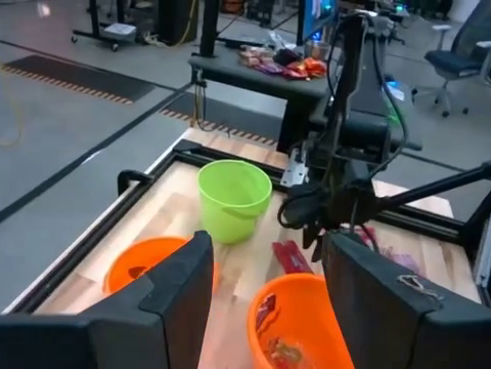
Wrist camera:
How far apart sideways are the gripper tips and the orange bucket at (150, 250), and in what direction? Give it in meters. No need to be exact.
left by 0.15 m

vertical offset, wrist-cam image, gripper line to the orange bucket at (150, 250)
Give it in meters. No need to be exact.
down by 0.21 m

Determine the axial distance between the fingertips and the orange bucket at (150, 250). Give it in meters. No need to be exact.
0.35 m

